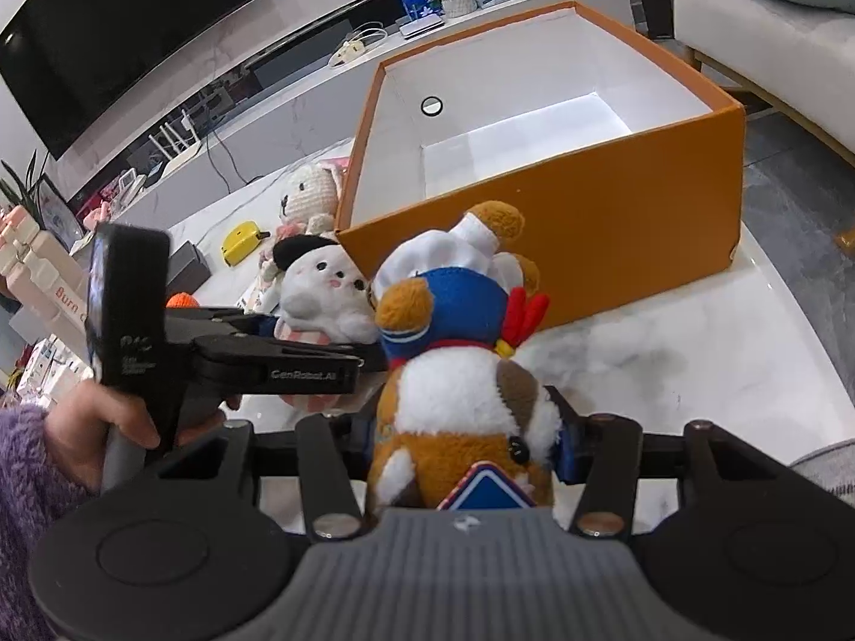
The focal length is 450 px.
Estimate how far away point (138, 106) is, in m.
1.314
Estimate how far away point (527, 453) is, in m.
0.087
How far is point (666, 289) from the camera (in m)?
0.271
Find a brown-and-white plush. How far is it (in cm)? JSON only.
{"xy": [455, 408], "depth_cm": 8.8}
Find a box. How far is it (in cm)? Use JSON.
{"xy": [556, 112], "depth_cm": 46.1}
